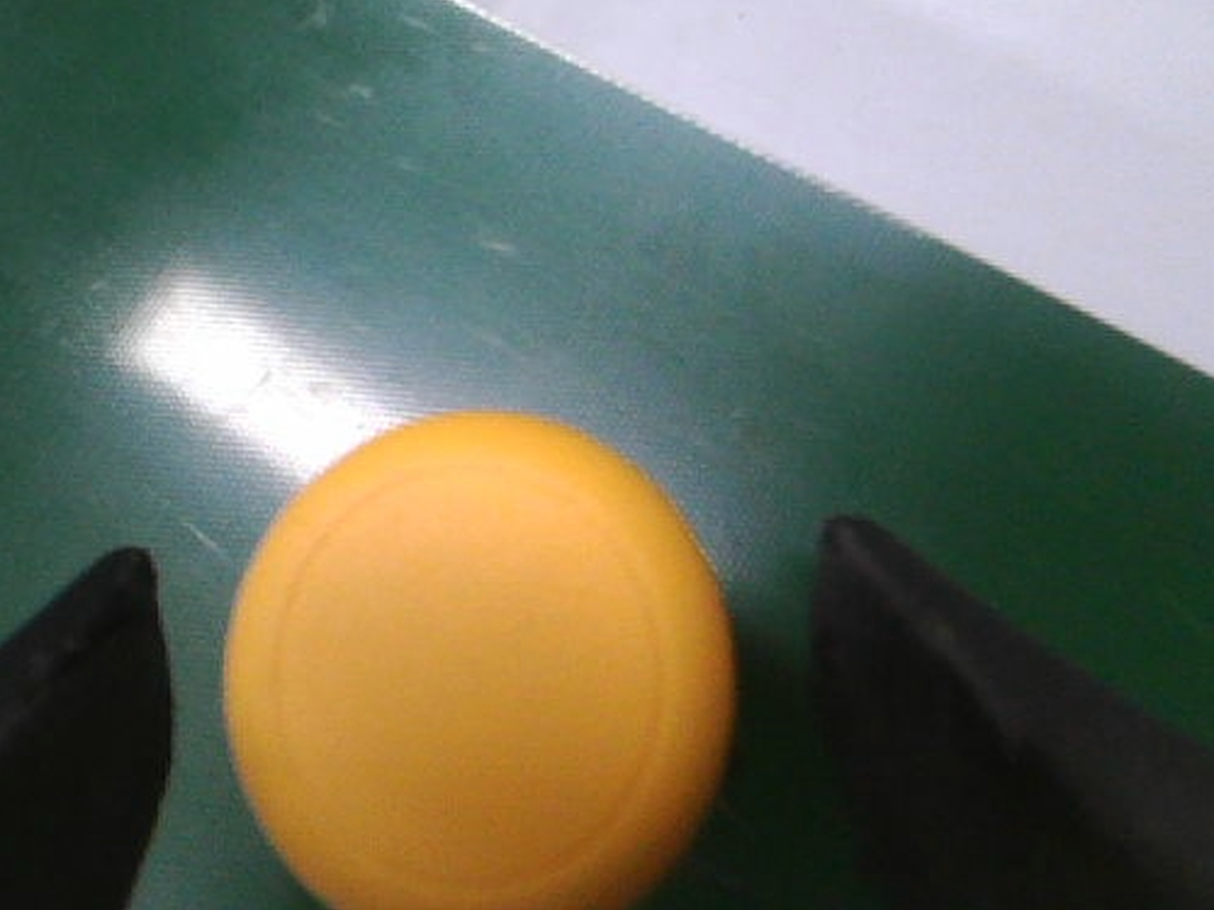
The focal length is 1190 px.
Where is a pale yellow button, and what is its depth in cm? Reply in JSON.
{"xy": [478, 663], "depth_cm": 9.9}
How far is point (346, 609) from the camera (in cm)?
10.3
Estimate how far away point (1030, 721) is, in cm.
7.9
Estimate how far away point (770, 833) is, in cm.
14.9
